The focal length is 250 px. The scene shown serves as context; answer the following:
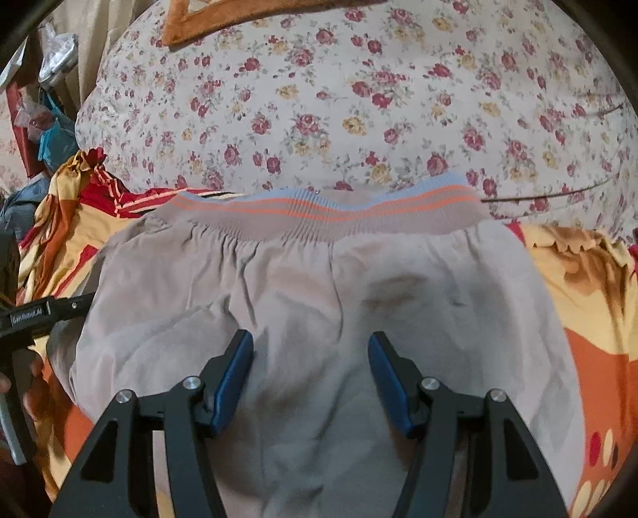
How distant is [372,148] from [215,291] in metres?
0.22

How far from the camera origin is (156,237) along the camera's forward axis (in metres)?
0.19

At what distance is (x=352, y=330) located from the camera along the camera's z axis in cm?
12.5

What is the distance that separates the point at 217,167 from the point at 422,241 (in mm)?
289

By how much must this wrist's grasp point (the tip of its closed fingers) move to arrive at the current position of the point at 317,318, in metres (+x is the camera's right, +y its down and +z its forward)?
(0.004, -0.011, 0.002)

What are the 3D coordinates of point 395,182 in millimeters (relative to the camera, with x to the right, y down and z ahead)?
(96, -99, 246)

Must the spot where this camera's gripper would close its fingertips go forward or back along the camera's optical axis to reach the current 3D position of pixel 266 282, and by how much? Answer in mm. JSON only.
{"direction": "forward", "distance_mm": 25}

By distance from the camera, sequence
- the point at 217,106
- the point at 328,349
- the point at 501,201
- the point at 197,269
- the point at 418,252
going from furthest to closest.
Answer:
the point at 217,106
the point at 501,201
the point at 197,269
the point at 418,252
the point at 328,349

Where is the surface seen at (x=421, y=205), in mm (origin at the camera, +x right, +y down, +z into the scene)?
(85, -50, 165)

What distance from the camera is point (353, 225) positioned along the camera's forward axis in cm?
17.5

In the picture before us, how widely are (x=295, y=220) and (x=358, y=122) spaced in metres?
0.15

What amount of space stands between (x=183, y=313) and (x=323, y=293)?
0.09 metres

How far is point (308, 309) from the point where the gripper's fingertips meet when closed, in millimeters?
17

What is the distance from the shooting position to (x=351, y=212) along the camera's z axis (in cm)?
18.4

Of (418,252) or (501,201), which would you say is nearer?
(418,252)

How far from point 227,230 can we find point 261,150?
0.15m

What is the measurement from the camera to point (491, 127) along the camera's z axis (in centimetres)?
18.5

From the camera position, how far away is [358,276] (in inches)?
5.70

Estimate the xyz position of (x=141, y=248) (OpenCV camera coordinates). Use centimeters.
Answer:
(-15.0, -2.1, 18.2)

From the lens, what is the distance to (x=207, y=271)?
171mm

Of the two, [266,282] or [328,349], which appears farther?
[266,282]

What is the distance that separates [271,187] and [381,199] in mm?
161

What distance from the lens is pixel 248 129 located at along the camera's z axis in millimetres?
277

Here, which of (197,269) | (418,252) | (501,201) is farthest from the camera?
(501,201)

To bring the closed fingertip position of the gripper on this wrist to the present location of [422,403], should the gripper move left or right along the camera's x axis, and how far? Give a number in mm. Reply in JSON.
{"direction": "right", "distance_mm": 39}

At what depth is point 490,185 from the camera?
0.673 feet

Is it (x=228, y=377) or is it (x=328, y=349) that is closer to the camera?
(x=228, y=377)
